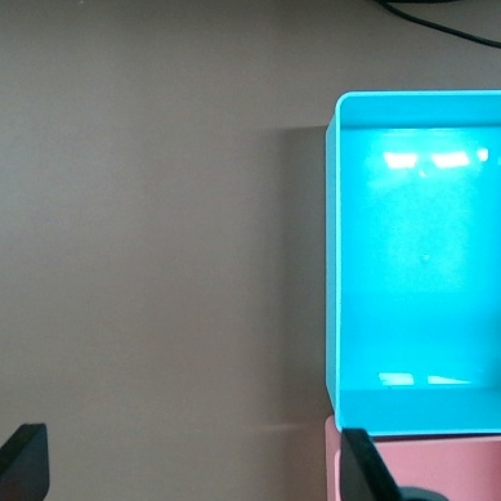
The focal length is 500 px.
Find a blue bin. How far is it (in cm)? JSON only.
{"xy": [464, 191], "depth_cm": 55.5}
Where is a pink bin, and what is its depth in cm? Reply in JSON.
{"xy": [495, 479], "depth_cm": 57.1}
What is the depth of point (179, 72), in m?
0.549
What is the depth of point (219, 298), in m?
0.565
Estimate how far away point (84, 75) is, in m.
0.550
